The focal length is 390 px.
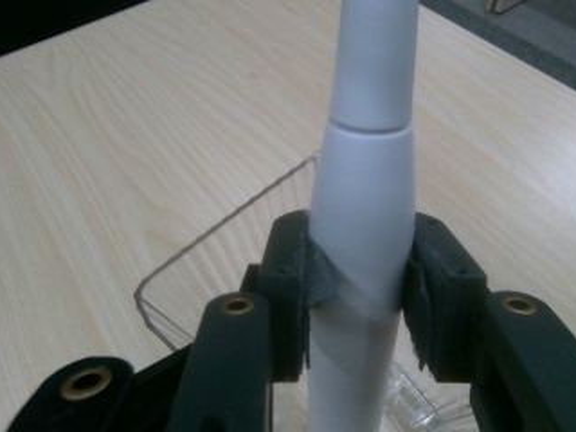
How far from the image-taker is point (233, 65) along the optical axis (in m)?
0.376

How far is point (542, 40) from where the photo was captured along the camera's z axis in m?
1.323

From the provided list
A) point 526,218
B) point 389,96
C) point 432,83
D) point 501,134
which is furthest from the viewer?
point 432,83

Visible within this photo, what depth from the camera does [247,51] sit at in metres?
0.387

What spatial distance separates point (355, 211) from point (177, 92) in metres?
0.321

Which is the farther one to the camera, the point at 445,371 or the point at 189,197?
the point at 189,197

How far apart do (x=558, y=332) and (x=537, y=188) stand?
0.837 ft

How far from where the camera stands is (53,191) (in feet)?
1.012

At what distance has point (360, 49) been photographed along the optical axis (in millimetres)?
72

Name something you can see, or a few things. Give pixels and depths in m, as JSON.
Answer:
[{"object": "wand", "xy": [360, 224], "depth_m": 0.082}]

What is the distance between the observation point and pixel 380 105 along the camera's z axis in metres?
0.074

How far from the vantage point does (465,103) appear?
12.71 inches

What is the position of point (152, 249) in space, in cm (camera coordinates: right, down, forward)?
(-9.1, 2.3, 27.2)

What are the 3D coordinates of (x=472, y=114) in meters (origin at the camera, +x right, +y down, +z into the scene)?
(0.154, -0.085, 0.315)

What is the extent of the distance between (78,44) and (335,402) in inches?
17.46

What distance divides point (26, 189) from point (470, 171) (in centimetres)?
33.7

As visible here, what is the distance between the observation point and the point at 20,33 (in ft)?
1.599

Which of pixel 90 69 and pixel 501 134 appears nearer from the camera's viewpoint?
pixel 501 134
